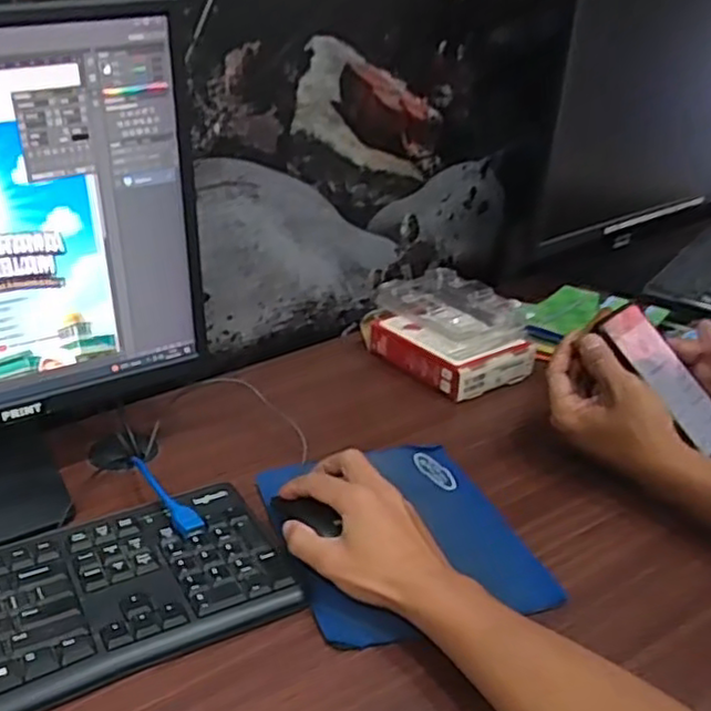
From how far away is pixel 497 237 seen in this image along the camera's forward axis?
106.5 cm

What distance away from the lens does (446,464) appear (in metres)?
0.650

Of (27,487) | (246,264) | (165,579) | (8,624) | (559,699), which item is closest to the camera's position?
(559,699)

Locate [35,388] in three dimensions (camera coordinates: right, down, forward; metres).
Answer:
(-0.263, 0.026, 0.555)

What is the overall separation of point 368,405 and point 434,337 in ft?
0.342

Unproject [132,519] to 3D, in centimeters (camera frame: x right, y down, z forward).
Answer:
(-17.5, 12.9, 52.9)

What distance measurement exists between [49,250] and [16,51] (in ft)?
0.436

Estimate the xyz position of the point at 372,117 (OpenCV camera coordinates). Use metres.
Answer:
(0.010, -0.255, 0.851)

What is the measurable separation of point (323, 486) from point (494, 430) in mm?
262

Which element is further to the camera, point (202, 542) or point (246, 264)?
point (246, 264)

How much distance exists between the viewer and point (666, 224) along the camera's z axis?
53.99 inches

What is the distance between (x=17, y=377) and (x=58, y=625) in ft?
0.700

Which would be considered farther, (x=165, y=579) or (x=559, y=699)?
(x=165, y=579)

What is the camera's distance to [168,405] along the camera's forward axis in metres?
0.673

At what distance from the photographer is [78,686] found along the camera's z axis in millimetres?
396

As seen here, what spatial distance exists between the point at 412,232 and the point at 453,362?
0.259 meters

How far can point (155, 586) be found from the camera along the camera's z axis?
46.7cm

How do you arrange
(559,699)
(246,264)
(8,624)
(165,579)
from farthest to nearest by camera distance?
(246,264) → (165,579) → (8,624) → (559,699)

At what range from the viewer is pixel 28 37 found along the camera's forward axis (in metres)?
0.483

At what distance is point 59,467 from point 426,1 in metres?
0.624

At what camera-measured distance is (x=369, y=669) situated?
1.454 ft

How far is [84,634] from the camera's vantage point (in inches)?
16.70

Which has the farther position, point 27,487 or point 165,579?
point 27,487
